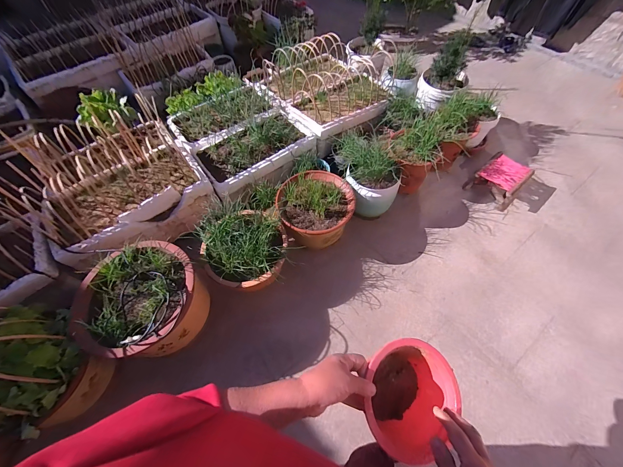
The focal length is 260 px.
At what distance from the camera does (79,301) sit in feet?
3.399

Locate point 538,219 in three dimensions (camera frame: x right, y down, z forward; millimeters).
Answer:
(1404, -83, 1638)

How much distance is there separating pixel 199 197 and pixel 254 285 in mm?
587

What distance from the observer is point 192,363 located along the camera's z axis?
116.2 cm

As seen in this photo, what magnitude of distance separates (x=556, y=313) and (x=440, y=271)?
1.924 feet

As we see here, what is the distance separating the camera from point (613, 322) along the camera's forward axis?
131.1 cm

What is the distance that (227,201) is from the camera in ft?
4.008

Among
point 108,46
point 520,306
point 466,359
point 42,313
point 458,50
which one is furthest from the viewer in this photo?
point 108,46

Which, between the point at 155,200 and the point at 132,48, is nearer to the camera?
the point at 155,200

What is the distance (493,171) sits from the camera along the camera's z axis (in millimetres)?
1607

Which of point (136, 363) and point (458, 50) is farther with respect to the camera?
point (458, 50)

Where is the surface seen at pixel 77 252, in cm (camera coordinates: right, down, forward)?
(-103.0, 8.4, 116.6)

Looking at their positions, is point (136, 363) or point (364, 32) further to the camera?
point (364, 32)

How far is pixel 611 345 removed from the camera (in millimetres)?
1245

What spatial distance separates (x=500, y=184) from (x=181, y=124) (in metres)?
1.975

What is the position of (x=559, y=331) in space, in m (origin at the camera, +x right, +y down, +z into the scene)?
(1.203, 0.478, 1.285)

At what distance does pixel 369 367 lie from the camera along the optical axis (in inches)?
16.82

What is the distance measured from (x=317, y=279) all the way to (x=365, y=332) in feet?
1.151

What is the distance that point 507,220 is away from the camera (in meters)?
1.600

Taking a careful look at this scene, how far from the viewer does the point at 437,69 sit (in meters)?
1.651

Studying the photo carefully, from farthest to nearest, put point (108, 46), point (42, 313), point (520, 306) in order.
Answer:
1. point (108, 46)
2. point (520, 306)
3. point (42, 313)

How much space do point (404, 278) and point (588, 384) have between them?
88.9 cm

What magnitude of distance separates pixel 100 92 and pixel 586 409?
3.021 meters
